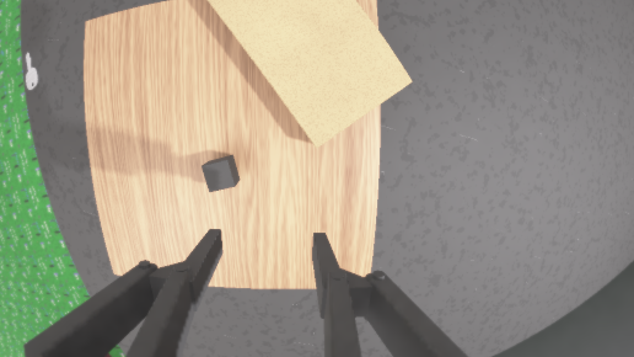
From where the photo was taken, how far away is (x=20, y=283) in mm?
1155

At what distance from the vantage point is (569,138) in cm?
24.3

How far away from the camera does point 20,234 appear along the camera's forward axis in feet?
3.50

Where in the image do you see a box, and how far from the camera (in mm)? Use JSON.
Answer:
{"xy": [301, 32], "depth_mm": 179}

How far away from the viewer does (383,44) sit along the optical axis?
0.605 feet

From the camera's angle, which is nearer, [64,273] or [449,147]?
[449,147]

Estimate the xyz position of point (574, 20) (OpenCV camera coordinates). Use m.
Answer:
(0.312, -0.176, 0.209)

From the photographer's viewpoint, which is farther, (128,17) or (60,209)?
(60,209)

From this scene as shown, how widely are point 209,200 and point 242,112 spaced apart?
3.08 inches

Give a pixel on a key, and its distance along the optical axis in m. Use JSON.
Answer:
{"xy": [31, 74], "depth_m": 0.180}

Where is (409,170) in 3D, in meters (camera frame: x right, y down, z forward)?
(0.078, -0.006, 0.236)

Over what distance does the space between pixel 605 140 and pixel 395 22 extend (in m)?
0.34

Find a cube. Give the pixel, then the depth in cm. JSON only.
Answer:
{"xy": [220, 174], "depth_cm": 20.4}

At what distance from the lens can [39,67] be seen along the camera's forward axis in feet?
0.60

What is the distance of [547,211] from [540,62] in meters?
0.16

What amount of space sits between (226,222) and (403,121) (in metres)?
0.17

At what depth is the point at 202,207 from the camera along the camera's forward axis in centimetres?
23.1

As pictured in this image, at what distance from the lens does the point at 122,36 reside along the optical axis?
0.616ft

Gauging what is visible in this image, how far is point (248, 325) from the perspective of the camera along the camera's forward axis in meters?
0.27

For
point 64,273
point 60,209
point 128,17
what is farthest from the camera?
point 64,273
